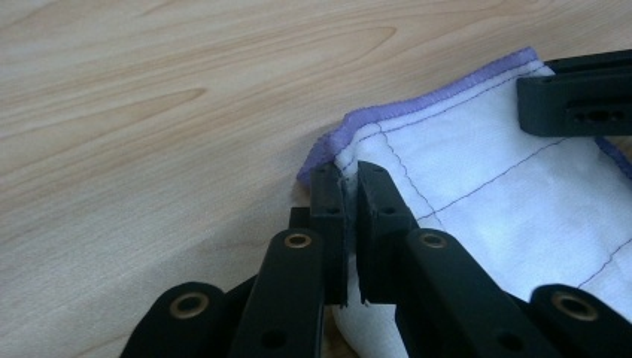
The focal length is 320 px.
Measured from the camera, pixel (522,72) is 0.128 m away.
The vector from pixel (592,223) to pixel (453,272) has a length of 0.084 m.
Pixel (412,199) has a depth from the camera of 0.102 m.
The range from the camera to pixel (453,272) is 0.060 m.
